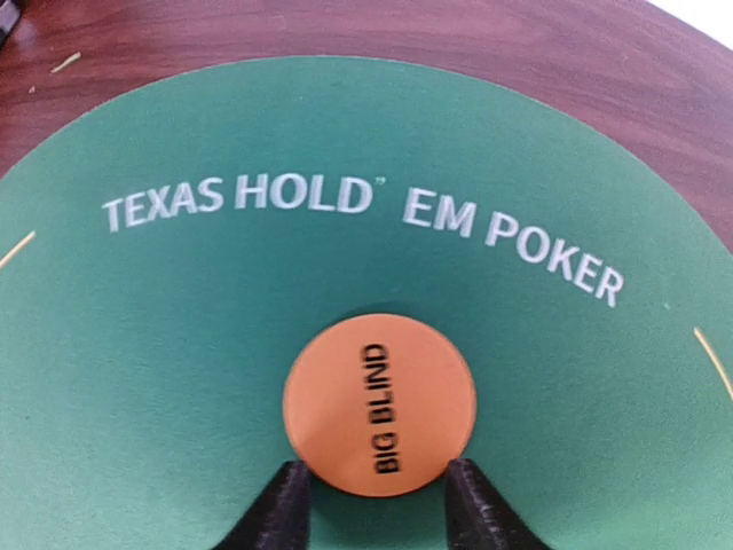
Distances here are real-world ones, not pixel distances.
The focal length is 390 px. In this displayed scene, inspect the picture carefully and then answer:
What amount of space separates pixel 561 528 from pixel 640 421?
4.3 centimetres

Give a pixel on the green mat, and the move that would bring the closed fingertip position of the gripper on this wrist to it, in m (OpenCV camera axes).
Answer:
(172, 344), offset (-0.059, -0.034, 0.008)

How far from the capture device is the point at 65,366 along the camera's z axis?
3.83 inches

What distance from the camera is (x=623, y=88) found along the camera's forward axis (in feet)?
0.388

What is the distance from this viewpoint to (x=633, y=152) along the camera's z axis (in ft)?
0.373

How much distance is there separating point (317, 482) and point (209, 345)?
1.90 inches

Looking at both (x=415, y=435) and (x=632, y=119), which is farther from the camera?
(x=632, y=119)

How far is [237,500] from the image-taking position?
9.4cm

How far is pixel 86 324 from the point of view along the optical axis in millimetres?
100

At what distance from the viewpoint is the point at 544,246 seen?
10.6 centimetres

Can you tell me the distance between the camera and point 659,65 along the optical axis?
0.122 metres

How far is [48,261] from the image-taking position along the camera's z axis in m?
0.102

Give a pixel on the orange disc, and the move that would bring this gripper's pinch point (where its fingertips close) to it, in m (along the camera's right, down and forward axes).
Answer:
(379, 399), offset (0.000, -0.022, 0.004)

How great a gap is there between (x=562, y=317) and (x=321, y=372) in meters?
0.070

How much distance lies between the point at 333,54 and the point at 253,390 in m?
0.108

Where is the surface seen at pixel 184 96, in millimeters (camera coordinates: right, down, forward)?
(-63, -59, 112)

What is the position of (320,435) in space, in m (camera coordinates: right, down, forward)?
(-0.014, 0.042, 0.094)
